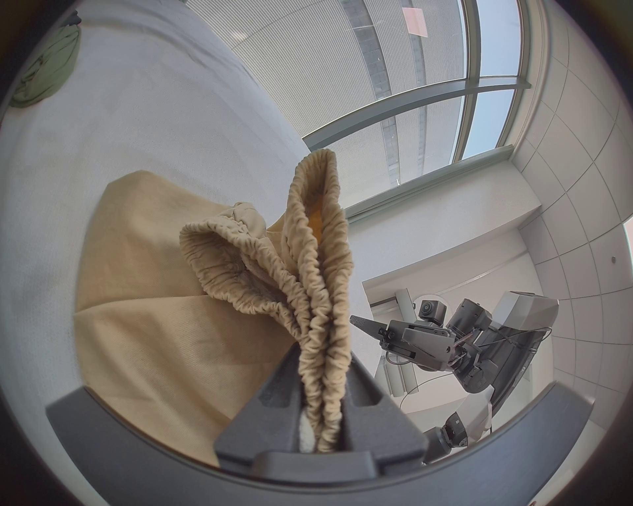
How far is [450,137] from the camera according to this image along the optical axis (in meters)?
1.317

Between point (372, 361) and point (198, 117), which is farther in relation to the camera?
point (372, 361)

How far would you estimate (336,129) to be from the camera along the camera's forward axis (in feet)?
3.634

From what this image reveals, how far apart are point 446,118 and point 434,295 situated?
7.075 feet

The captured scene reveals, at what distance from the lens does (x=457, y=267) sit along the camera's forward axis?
6.536 ft

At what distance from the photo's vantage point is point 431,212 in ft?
5.479

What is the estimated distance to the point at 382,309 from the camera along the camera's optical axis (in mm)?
2271

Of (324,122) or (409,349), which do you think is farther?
(324,122)

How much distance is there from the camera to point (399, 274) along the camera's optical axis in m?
2.031

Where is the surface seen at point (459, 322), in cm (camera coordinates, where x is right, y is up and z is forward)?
(22.4, -10.7, 20.7)

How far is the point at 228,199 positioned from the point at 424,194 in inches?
83.42

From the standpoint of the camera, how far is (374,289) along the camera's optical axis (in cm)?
236.2

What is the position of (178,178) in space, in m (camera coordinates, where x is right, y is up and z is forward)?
(-0.157, 0.085, 0.151)

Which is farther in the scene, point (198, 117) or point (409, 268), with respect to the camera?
point (409, 268)

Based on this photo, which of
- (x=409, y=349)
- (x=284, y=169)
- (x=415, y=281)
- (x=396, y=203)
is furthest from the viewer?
(x=415, y=281)

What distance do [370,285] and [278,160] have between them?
200.5cm

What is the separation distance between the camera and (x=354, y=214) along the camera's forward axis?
1916 millimetres

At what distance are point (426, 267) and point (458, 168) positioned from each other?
4.248ft

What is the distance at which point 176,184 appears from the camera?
14.6 cm

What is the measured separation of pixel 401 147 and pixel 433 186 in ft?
2.165

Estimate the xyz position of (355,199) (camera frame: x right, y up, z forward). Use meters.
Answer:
(0.472, 0.651, 1.996)

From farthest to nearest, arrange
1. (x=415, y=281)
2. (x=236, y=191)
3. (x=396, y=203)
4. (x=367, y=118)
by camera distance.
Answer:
(x=415, y=281)
(x=396, y=203)
(x=367, y=118)
(x=236, y=191)

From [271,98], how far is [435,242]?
1.977 m
